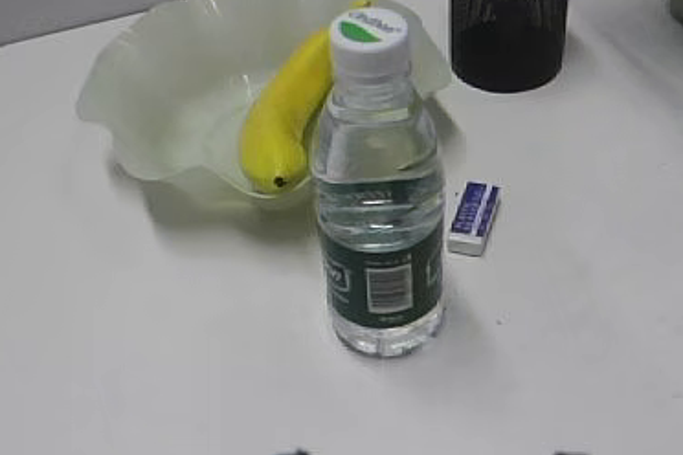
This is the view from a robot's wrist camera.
Q1. What's the distance to the bottle from the camera position, in cm? Roughly is fine. Write numbers in words.
A1. Thirty-seven centimetres.

Q2. To grasp the bottle, what opening width is needed, in cm? Roughly is fine. Write numbers in words.
A2. Five centimetres.

